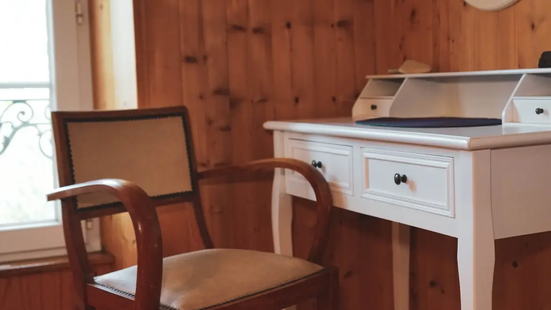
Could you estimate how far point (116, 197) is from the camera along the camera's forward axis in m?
1.78

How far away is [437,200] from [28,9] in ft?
5.10

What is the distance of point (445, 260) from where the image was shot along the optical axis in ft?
7.99

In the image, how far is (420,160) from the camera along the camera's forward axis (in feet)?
5.56

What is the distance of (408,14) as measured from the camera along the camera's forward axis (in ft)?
8.36

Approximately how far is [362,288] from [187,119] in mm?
924

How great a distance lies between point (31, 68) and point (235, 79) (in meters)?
0.66

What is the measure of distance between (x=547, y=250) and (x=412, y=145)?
0.59 meters

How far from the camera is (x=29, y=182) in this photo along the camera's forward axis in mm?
2584

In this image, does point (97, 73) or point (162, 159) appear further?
point (97, 73)

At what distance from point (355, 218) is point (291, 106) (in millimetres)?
453

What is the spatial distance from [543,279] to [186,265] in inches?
37.4

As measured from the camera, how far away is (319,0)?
102 inches

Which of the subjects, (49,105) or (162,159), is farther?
(49,105)

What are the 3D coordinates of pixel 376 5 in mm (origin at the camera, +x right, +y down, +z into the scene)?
(349, -518, 2662)

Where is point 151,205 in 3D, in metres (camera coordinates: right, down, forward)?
(-0.27, 0.11, 1.70)

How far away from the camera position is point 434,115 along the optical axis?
7.59ft

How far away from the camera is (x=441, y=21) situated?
7.80ft

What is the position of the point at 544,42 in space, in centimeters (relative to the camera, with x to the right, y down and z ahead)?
(70, -29, 197)

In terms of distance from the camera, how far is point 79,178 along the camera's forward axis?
2.04 meters
